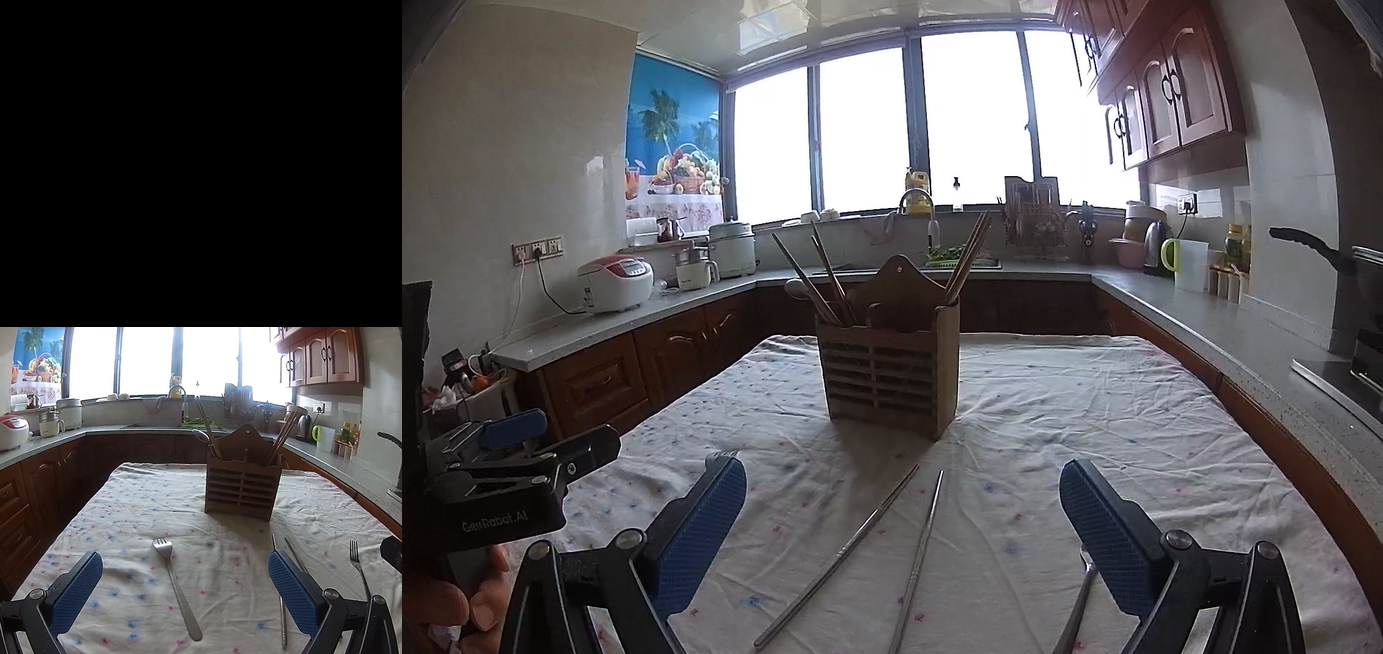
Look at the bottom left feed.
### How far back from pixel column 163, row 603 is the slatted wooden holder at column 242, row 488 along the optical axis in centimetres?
~18.4 cm

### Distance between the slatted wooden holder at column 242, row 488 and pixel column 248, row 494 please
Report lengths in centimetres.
~1.6 cm

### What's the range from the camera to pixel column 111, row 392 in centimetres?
~188.7 cm

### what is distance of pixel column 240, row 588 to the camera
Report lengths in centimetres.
~23.8 cm

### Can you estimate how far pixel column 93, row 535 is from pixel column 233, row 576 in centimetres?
~23.9 cm

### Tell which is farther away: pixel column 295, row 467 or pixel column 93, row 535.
pixel column 295, row 467

